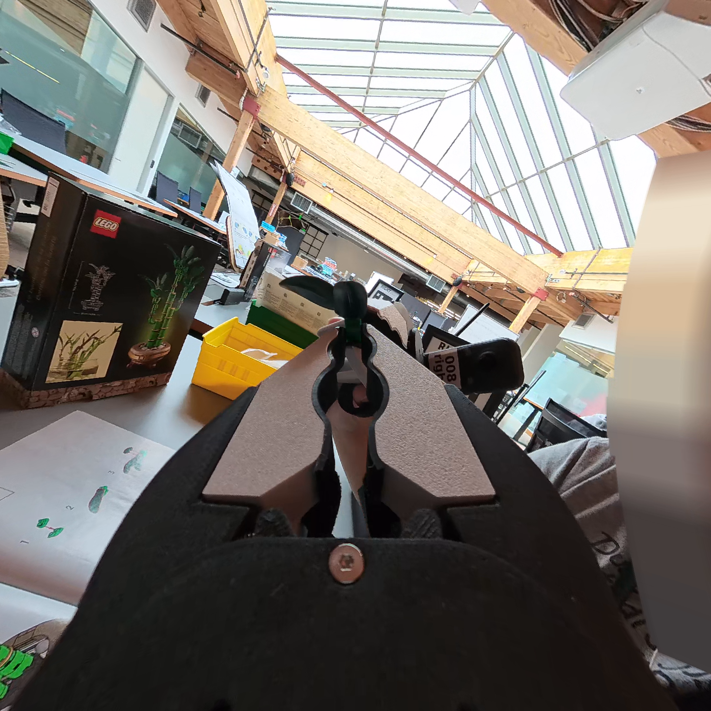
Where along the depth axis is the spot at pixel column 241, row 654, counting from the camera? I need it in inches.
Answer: About 1.6 inches
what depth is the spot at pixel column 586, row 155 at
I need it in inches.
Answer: About 183.0 inches
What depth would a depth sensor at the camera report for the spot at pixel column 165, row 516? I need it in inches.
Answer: About 2.4 inches
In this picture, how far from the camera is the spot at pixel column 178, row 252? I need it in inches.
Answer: About 16.4 inches
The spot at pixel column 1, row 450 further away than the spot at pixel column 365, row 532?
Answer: No
